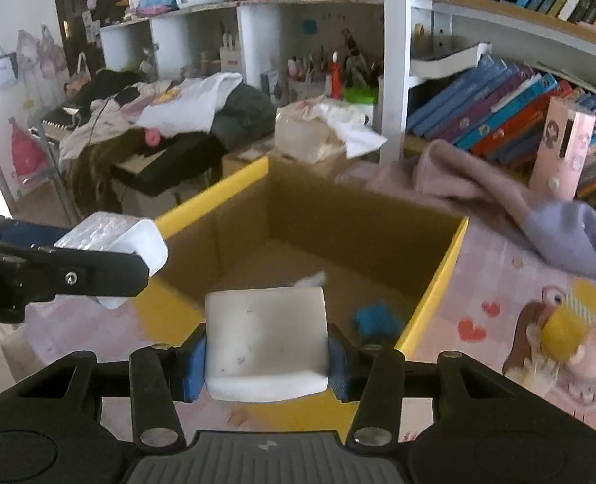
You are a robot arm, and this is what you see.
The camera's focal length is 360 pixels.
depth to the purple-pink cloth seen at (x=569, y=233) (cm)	40.1
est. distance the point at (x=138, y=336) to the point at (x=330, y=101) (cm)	46.1
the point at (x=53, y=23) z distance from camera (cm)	168.0
